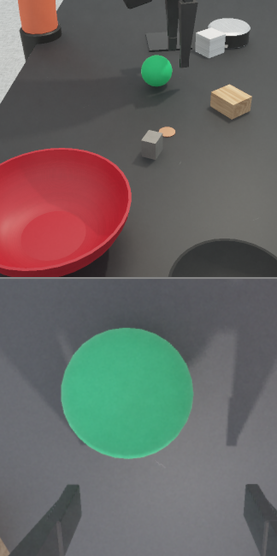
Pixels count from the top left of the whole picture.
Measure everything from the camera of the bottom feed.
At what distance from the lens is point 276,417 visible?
0.149m

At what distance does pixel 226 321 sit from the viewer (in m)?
0.138

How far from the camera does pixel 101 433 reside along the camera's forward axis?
4.14 inches

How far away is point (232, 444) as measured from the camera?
0.156 metres

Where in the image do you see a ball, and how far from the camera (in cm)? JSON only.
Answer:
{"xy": [127, 392], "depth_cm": 9.8}

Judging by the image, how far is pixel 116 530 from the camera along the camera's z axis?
0.178 metres

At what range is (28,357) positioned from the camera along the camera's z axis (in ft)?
0.499
